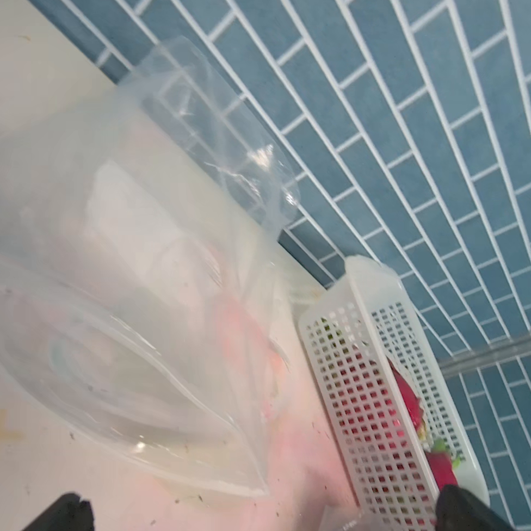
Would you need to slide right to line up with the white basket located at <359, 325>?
Yes

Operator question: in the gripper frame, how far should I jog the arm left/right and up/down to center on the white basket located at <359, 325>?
Right 10.8 cm, down 13.1 cm

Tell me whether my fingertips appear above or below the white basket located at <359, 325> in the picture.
Below

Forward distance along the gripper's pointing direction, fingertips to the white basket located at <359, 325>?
28.3 cm

